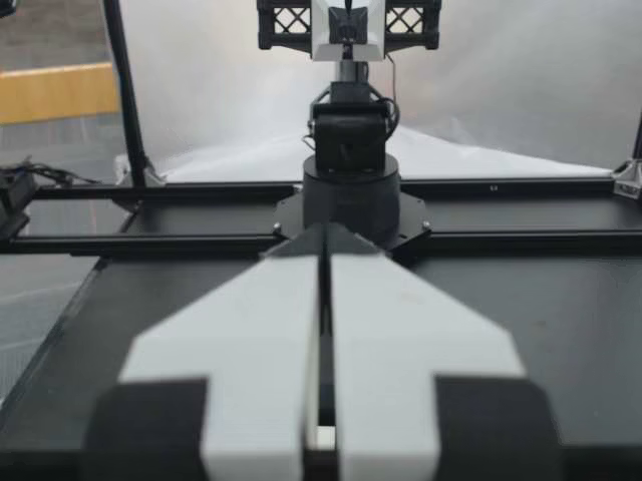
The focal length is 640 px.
The actual distance between point x=555, y=312 and point x=114, y=333 is close to 462 mm.
Between point x=595, y=94 and point x=555, y=312, the one that lies farther from the camera is point x=595, y=94.
A straight line from point x=530, y=304 to point x=35, y=403 would be 503 mm long.
The camera is separated from point x=433, y=82 by 1485 mm.
